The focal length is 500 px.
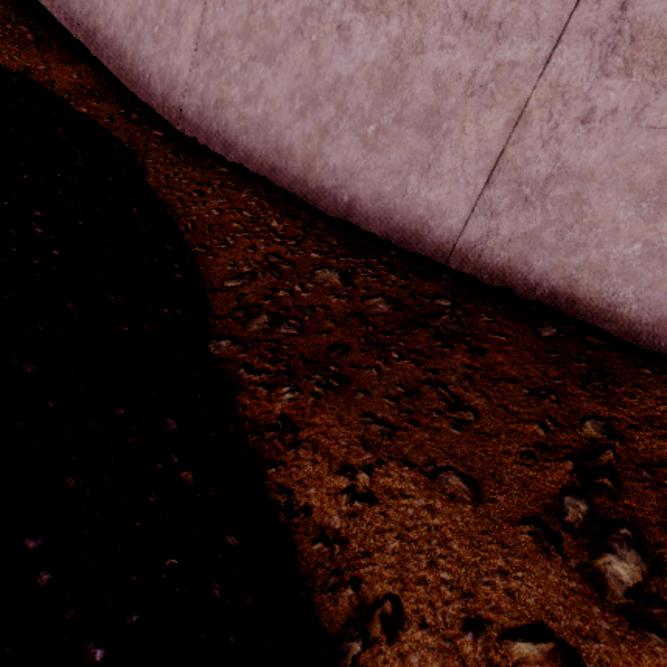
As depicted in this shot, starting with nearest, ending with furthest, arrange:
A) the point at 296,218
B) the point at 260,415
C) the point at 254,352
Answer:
the point at 260,415 → the point at 254,352 → the point at 296,218

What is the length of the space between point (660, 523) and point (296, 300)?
188 cm

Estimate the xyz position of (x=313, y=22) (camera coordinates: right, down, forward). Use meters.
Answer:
(-0.17, -2.58, 4.03)

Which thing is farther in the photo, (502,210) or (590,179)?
(502,210)

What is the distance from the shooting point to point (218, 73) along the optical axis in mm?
5033

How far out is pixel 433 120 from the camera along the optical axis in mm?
3296

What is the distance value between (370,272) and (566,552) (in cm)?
192

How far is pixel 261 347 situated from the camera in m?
2.40

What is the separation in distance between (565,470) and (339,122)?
3118 mm

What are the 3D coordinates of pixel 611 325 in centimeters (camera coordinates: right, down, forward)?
(144, -4, 263)

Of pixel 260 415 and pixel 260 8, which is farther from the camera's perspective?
pixel 260 8

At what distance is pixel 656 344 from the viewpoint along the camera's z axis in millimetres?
2501

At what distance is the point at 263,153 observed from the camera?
180 inches

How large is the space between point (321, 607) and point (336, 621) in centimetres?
6

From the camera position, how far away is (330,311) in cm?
270

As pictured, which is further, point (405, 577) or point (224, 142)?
point (224, 142)

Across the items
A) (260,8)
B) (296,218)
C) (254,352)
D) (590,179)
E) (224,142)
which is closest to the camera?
(254,352)

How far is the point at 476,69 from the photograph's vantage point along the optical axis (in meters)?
3.06

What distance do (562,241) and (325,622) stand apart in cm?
229

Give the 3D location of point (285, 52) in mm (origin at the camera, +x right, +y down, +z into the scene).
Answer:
(-429, -2484, 4287)

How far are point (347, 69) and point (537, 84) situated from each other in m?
1.57

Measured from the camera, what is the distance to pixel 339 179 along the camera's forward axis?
3922 millimetres

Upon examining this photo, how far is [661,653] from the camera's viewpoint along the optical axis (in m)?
1.30
